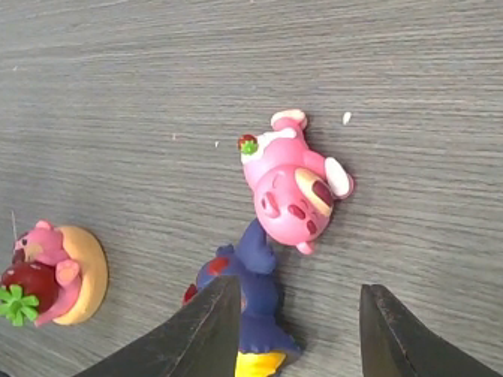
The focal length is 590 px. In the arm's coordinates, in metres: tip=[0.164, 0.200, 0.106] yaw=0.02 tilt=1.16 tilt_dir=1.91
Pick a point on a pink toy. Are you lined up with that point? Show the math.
Pink toy: at (297, 183)
Spot straight below the gripper: (448, 310)
Error right in the image ≈ -0.050 m
Error up in the image ≈ 0.051 m
Image right, in the arm's axes = (cos(yaw), sin(yaw)) = (cos(0.02), sin(0.02)) = (1.000, 0.020)
Image up, in the arm's axes = (-sin(yaw), cos(yaw)) = (-0.020, 1.000)
Move = error right × image right + error up × image up = -0.050 × (1.000, 0.020) + 0.051 × (-0.020, 1.000) = (-0.051, 0.050) m
Target = tip + move = (0.164, 0.200) + (-0.051, 0.050) = (0.113, 0.250) m
Distance to move = √((-0.051)² + 0.050²) = 0.071 m
Lined up (within 0.02 m)? 0.071 ≥ 0.02, so no
